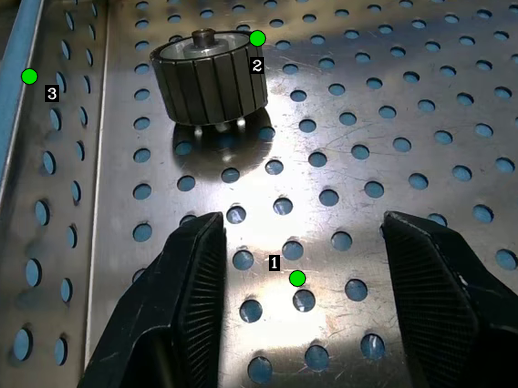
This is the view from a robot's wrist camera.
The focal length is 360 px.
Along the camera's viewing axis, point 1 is 10 cm out.
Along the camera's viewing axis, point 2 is 12 cm out.
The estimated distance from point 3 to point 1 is 10 cm.
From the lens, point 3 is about 11 cm away.
